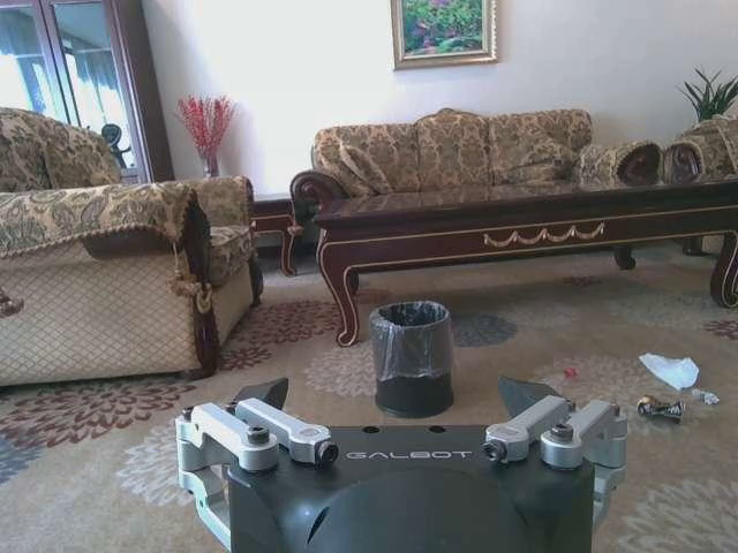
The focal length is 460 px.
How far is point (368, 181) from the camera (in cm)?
287.4
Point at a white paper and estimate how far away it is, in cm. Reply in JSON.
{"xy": [680, 373], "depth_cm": 126.4}
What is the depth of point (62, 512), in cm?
97.0
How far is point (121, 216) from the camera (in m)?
1.253
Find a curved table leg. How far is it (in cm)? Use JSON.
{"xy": [629, 265], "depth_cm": 245.6}
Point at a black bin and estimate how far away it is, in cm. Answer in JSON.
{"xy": [411, 333], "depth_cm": 114.7}
